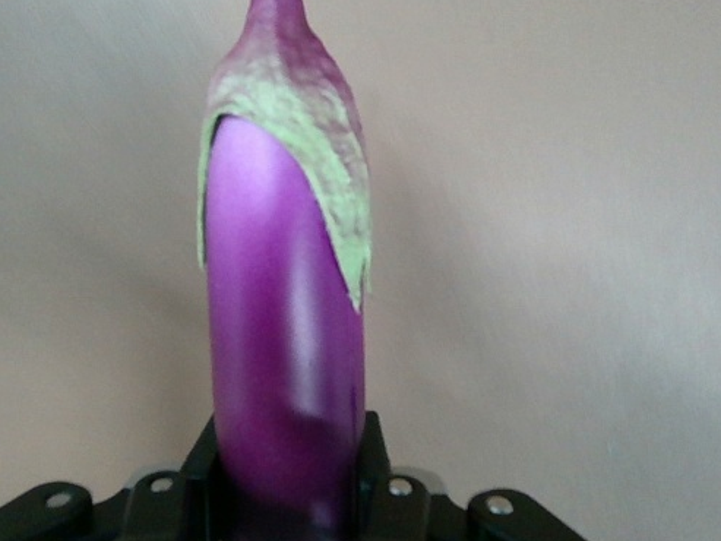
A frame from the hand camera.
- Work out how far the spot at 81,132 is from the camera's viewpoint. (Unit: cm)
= 21.9
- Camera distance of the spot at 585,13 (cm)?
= 21.4
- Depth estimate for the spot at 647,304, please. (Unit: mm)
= 237
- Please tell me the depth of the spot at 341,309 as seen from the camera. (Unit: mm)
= 115
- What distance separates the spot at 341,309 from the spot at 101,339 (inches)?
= 6.4
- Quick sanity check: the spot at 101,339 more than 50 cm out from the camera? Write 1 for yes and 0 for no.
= 0
